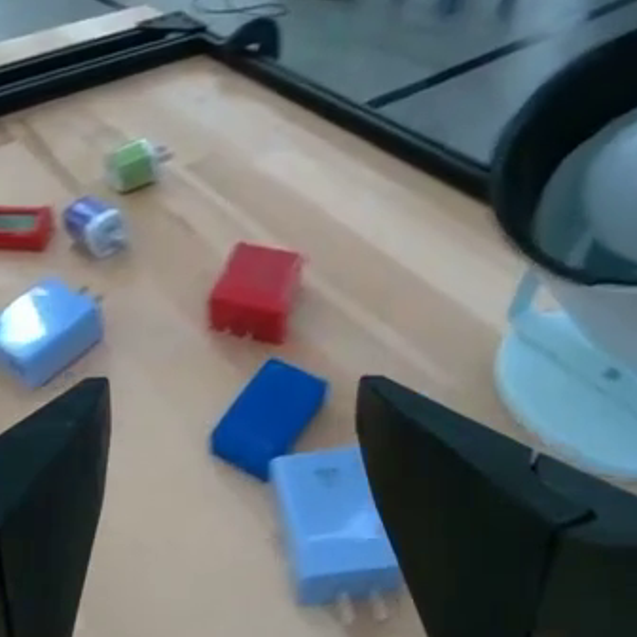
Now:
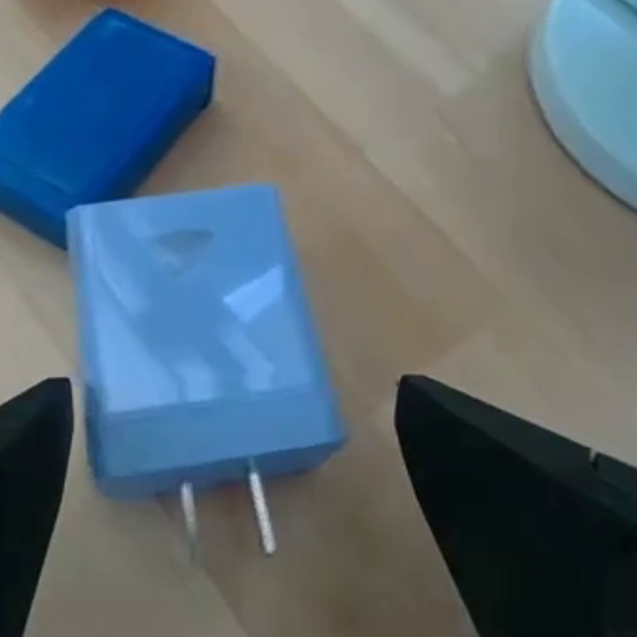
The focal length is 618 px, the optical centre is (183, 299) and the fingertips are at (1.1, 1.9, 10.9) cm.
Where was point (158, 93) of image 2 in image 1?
[303, 402]
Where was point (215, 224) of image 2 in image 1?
[339, 466]
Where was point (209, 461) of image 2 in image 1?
[349, 570]
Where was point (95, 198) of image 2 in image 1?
[279, 452]
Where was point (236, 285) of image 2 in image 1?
[351, 493]
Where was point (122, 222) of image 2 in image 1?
[295, 465]
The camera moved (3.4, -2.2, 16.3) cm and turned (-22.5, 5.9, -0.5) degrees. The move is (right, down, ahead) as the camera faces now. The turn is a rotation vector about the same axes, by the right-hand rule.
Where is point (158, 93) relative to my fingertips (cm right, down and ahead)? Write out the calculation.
Same point in image 1: (303, 402)
Lens distortion: small
With the camera's turn undone = (303, 402) rotated by (22.5, -5.9, 0.5) degrees = (238, 157)
Parallax in x = 238 - 158 = 80 px
Pixels from centre = 238 - 183 = 55 px
Depth = (focal length · move right - pixels from centre · move ahead) / parallax = (618 · 3.4 - 55 · 16.3) / 80 = (2101.2 - 896.5) / 80 = 1204.7 / 80 = 15.1 cm
Right of the camera = (x - centre x) · depth / focal length = (158 - 183) · 15.1 / 618 = -0.6 cm
Down from the camera = (y - centre y) · depth / focal length = (93 - 299) · 15.1 / 618 = -5.0 cm
Offset = (right, down, depth) - fingertips = (-0.6, -5.0, 15.1) - (1.1, 1.9, 10.9) = (-1.7, -6.9, 4.2) cm
Is that point where the fingertips would close? no
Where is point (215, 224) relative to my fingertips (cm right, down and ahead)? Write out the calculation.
Same point in image 1: (339, 466)
Lens distortion: small
With the camera's turn undone = (339, 466) rotated by (22.5, -5.9, 0.5) degrees = (269, 219)
Parallax in x = 269 - 215 = 54 px
Pixels from centre = 269 - 183 = 86 px
Depth = (focal length · move right - pixels from centre · move ahead) / parallax = (618 · 3.4 - 86 · 16.3) / 54 = (2101.2 - 1401.8) / 54 = 699.4 / 54 = 13.0 cm
Right of the camera = (x - centre x) · depth / focal length = (215 - 183) · 13.0 / 618 = 0.7 cm
Down from the camera = (y - centre y) · depth / focal length = (224 - 299) · 13.0 / 618 = -1.6 cm
Offset = (right, down, depth) - fingertips = (0.7, -1.6, 13.0) - (1.1, 1.9, 10.9) = (-0.4, -3.5, 2.1) cm
Is that point where the fingertips would close? no
